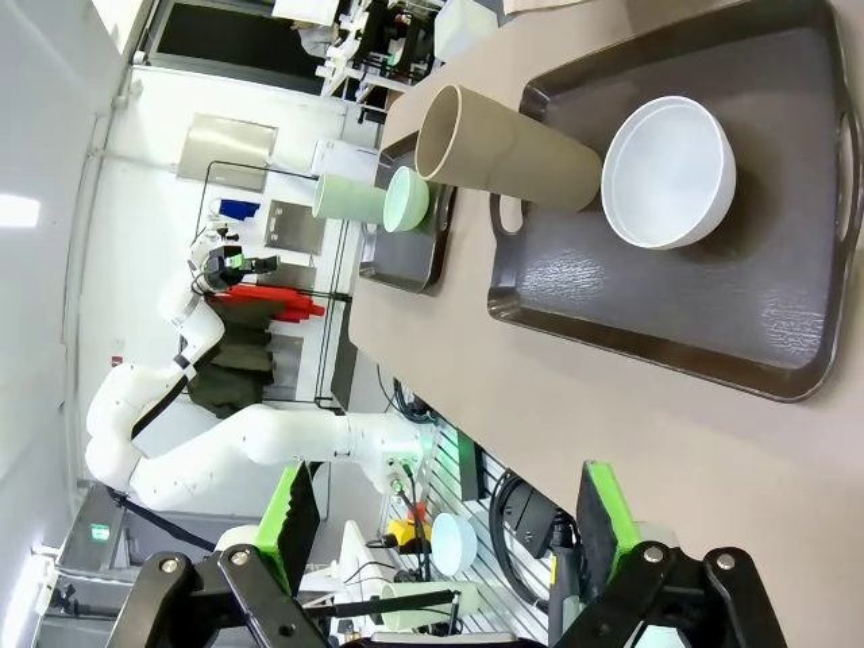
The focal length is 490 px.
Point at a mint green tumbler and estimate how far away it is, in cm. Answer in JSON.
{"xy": [343, 199], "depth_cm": 86.2}
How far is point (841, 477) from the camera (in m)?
0.208
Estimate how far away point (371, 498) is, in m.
3.415
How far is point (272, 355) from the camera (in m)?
4.365
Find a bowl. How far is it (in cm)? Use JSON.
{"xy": [667, 185], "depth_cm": 33.8}
